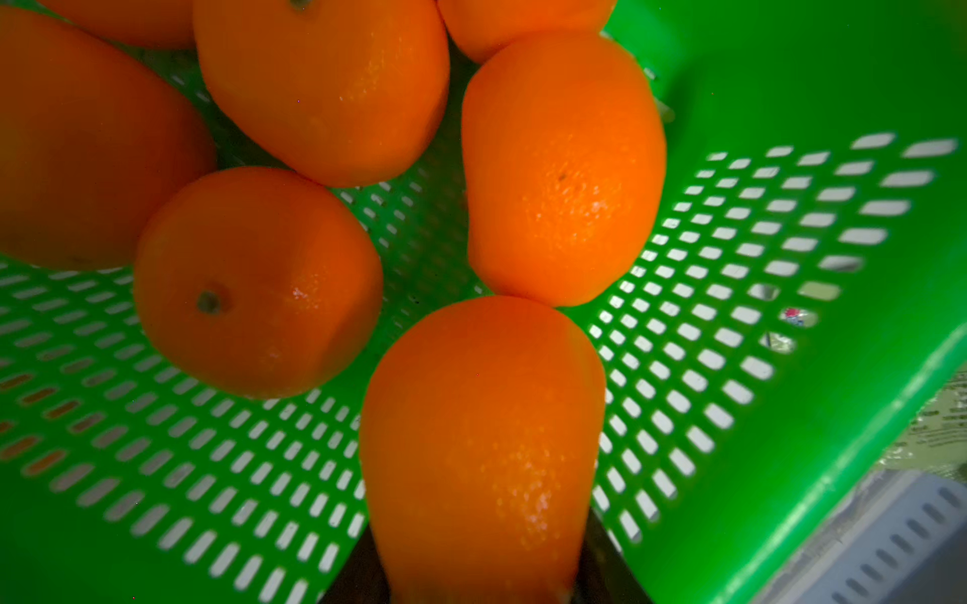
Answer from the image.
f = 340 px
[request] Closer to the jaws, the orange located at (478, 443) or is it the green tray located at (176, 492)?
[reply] the orange
